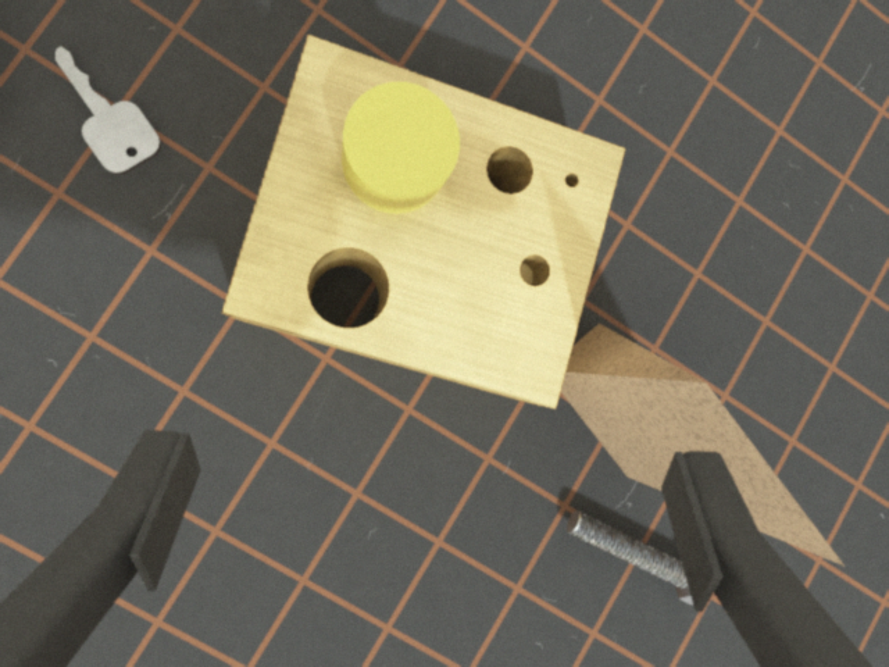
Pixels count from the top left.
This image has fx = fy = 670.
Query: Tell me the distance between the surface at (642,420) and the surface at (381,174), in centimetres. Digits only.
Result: 11
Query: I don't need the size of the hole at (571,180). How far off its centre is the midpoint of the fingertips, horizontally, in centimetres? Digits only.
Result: 10
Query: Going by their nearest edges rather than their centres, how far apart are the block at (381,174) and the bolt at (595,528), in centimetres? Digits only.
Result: 5
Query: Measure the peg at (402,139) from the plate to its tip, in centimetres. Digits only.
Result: 2
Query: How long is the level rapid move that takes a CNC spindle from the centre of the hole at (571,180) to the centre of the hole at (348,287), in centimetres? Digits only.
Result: 8
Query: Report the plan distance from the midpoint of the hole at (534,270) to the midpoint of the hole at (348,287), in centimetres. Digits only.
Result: 6
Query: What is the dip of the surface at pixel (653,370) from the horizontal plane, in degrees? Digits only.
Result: 90
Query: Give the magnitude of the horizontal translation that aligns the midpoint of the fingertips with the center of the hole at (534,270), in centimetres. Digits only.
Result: 7
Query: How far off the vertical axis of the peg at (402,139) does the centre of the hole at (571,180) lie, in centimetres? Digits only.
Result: 6
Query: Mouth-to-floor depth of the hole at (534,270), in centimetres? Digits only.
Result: 2
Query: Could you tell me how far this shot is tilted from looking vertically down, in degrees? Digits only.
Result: 10
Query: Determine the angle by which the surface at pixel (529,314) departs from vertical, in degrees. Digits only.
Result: 90
